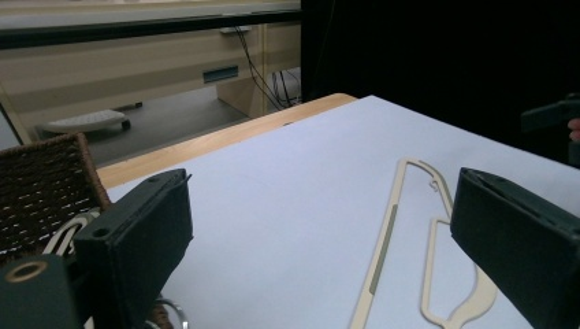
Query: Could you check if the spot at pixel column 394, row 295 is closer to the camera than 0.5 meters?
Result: yes
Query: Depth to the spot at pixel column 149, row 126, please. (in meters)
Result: 1.828 meters
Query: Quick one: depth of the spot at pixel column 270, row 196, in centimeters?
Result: 41.9 centimeters
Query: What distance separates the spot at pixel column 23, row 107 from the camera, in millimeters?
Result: 1130 millimeters
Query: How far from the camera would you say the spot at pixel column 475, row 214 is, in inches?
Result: 3.3 inches
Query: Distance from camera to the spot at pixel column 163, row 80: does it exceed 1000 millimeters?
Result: yes
